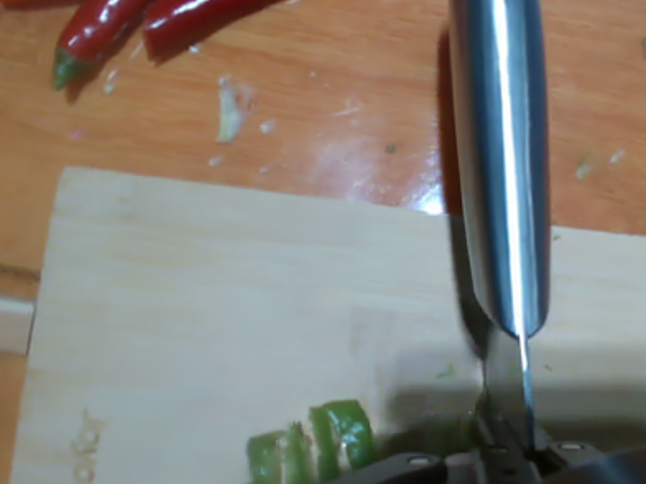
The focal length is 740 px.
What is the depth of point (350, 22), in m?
0.28
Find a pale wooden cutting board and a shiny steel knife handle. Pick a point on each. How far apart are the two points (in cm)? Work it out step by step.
Pale wooden cutting board: pixel (244, 305), depth: about 26.0 cm
Shiny steel knife handle: pixel (495, 12), depth: about 17.6 cm
Difference in the image plane: about 10.5 cm
Depth difference = 26.0 - 17.6 = 8.4 cm
Straight-line distance = sqrt(difference in the image plane^2 + depth difference^2) = sqrt(10.5^2 + 8.4^2) = 13.4 cm
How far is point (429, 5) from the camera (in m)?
0.28
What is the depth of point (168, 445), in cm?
25.7
